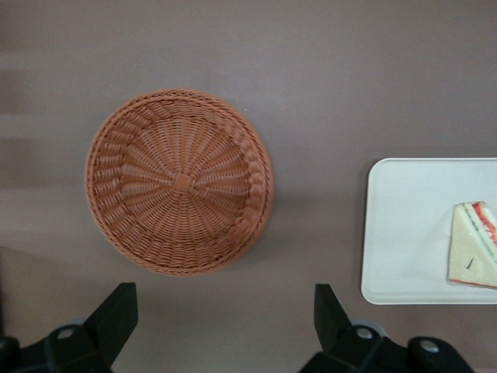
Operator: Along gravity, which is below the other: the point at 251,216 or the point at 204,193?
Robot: point at 204,193
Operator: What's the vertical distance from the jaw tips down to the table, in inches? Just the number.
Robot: 14.2
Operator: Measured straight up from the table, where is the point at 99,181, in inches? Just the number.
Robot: 1.6
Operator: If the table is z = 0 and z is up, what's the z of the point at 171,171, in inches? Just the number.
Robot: 0.7
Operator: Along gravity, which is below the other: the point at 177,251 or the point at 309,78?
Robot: point at 309,78
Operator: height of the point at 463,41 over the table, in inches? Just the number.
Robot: 0.0
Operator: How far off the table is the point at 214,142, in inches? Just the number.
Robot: 0.6
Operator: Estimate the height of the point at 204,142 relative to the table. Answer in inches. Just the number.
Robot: 0.7
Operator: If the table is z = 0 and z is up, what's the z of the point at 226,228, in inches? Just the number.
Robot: 0.6
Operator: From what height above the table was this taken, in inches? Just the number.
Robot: 20.2
